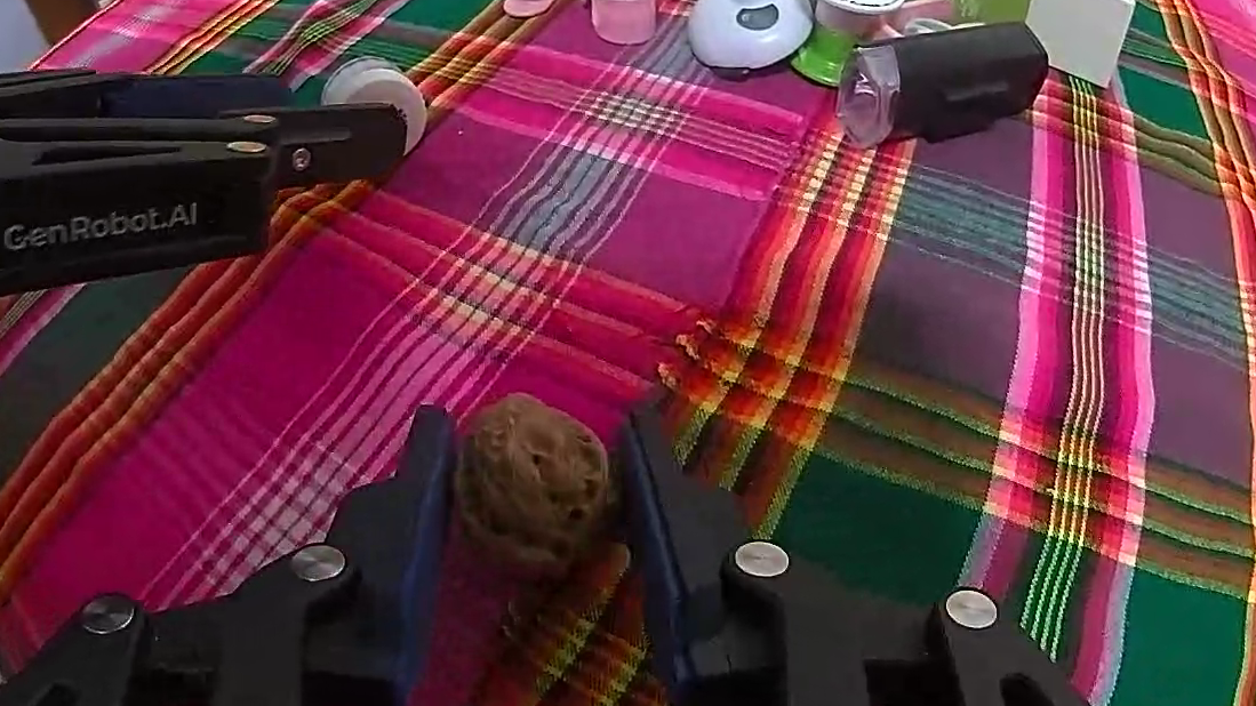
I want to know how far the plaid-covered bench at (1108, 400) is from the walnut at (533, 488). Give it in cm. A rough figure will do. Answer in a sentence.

The straight-line distance between the plaid-covered bench at (1108, 400) and the walnut at (533, 488) is 13 centimetres.

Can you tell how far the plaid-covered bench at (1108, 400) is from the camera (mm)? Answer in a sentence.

The camera sees the plaid-covered bench at (1108, 400) at a depth of 111 millimetres.

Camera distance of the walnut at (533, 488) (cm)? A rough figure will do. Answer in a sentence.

From where the picture was taken, the walnut at (533, 488) is about 10 centimetres away.

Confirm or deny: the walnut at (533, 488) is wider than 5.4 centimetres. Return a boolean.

false

